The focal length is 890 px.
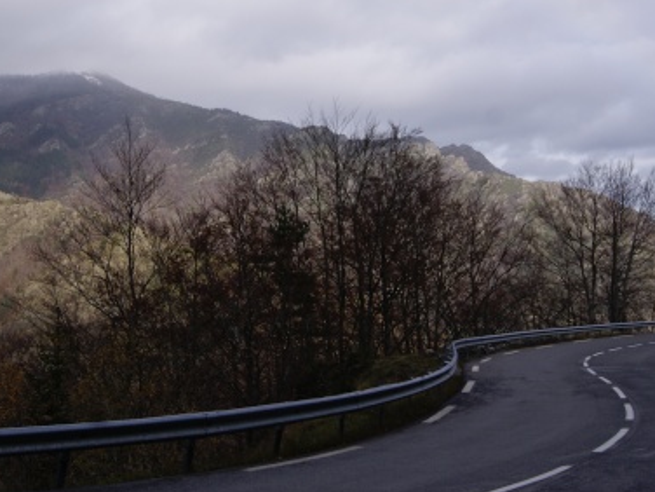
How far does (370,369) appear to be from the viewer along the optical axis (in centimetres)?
2600

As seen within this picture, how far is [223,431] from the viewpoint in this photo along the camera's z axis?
1164cm

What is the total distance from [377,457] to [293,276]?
80.9ft

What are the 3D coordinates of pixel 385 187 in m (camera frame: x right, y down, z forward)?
(2.68, -2.70, 40.69)

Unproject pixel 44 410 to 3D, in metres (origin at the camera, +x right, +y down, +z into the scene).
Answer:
(-9.91, 5.72, 31.63)

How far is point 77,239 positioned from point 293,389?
9.94 m

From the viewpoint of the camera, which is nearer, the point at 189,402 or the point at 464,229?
the point at 189,402

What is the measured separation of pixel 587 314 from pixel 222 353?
32764mm

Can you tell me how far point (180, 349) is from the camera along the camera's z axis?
34850 mm

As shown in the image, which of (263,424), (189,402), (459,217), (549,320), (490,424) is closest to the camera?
(263,424)

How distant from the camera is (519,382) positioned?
2291 centimetres

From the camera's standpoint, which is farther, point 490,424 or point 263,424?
point 490,424

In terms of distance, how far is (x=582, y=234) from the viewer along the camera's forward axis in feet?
200

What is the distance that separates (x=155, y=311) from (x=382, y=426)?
20528mm

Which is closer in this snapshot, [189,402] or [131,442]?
[131,442]

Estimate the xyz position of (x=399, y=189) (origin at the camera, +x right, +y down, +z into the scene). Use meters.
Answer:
(3.33, -2.63, 40.73)

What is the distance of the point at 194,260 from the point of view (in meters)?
36.6

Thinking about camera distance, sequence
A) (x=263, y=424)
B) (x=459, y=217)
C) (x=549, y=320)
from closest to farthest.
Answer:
(x=263, y=424) < (x=459, y=217) < (x=549, y=320)

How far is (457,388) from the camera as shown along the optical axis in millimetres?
21975

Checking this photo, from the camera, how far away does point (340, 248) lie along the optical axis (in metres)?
39.9

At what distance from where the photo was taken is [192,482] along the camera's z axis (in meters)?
10.3

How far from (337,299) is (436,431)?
2535 centimetres

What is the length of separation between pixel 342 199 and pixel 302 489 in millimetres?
31248
